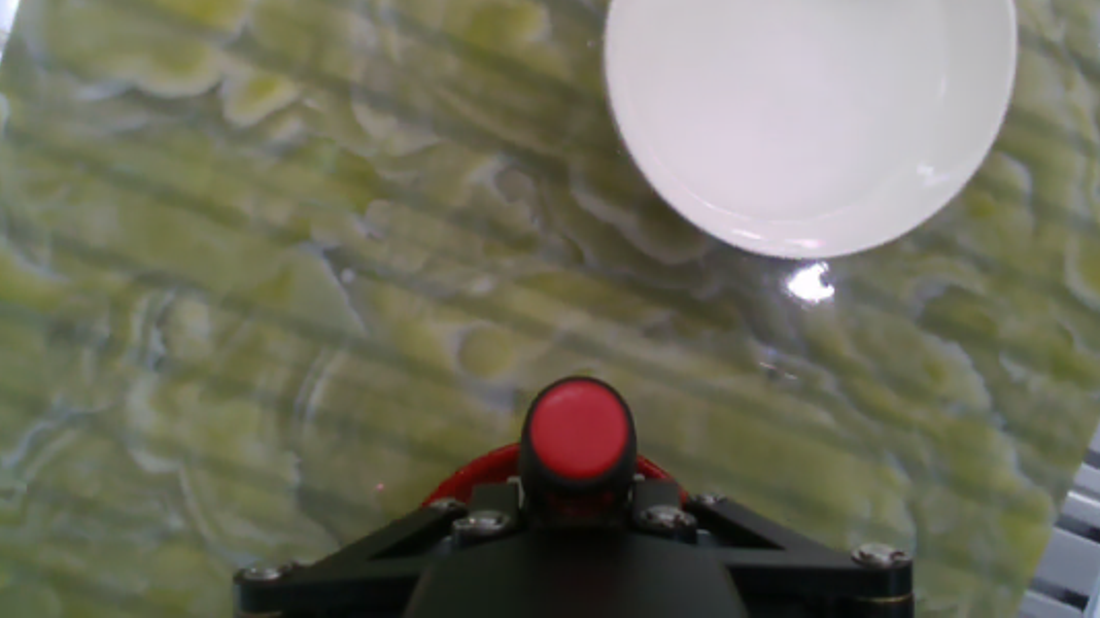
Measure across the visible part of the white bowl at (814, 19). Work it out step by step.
Physical span ≈ 18.1 cm
Edge pixels: (606, 66), (1014, 66)
Span in pixels = 1014 − 606 = 408 px
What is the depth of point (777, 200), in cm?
45.3
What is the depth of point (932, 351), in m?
0.51
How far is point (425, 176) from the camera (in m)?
0.47
